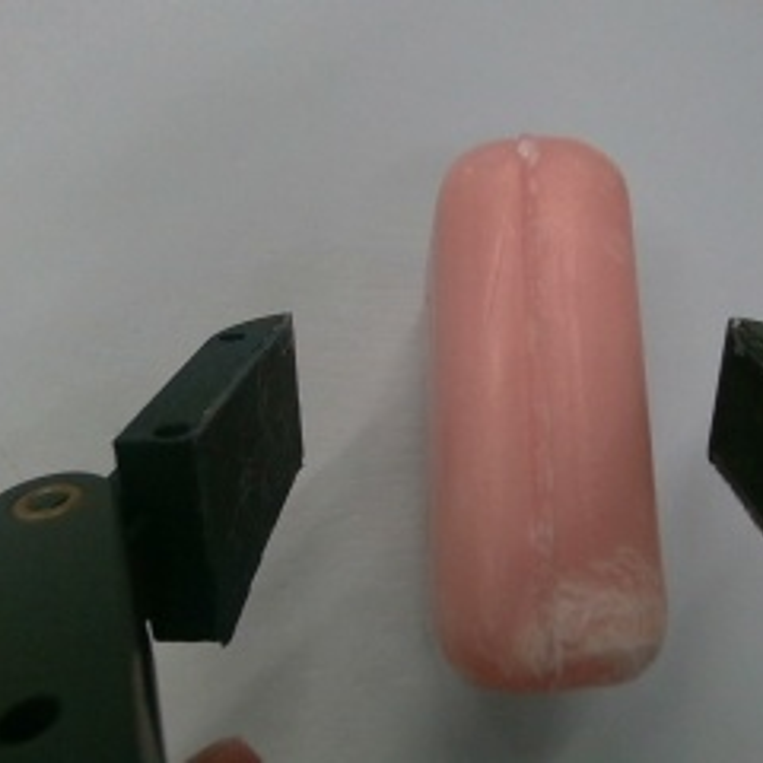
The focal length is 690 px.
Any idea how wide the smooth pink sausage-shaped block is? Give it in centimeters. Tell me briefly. 2.8 centimeters, roughly.
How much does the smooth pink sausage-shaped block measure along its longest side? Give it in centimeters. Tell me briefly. close to 7.4 centimeters
